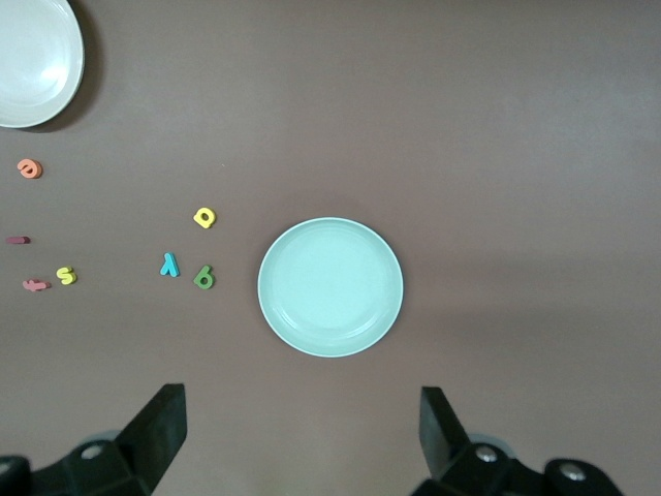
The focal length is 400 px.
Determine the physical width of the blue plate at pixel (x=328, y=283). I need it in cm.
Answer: 19.6 cm
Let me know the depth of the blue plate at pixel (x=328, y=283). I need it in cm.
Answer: 56.6 cm
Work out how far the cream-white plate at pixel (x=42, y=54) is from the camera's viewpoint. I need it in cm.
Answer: 51.1 cm
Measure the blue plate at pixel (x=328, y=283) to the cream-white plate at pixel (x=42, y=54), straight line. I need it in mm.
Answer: 478 mm
